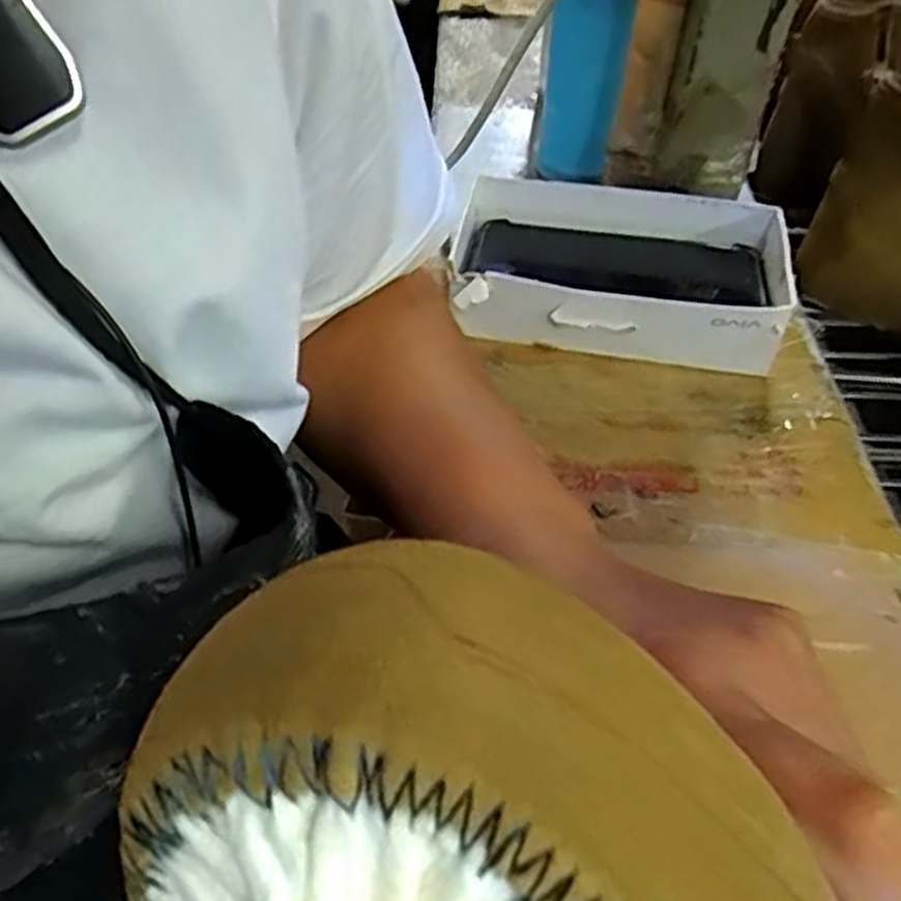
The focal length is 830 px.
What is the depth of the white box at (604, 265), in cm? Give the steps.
Edges: (451, 252), (797, 297)
Real size ≈ 20.5 cm
Size in pixels = √((797 - 451)² + (297 - 252)²) = 349 px
Depth = focal length × real size / size in pixels = 830 × 20.5 / 349 = 48.8 cm
